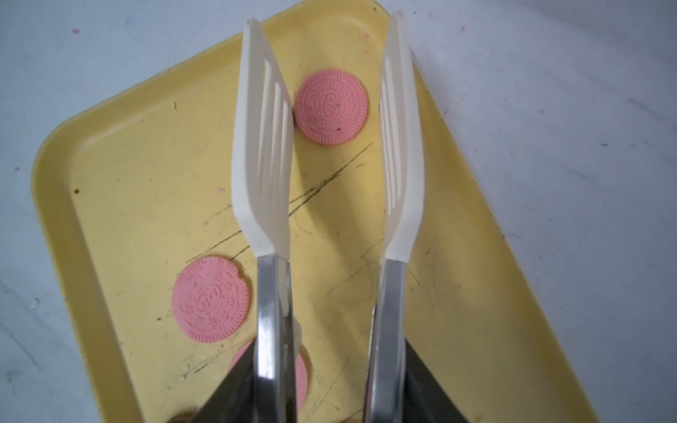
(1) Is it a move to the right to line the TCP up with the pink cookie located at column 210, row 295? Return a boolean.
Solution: False
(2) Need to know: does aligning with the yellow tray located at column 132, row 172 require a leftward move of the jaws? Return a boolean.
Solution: True
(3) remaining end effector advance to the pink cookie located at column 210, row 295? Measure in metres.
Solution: 0.033 metres.
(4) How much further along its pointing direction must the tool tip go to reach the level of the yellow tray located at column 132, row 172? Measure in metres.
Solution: 0.073 metres.
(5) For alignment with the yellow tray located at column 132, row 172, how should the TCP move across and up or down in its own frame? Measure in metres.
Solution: Left by 0.119 metres, up by 0.044 metres.
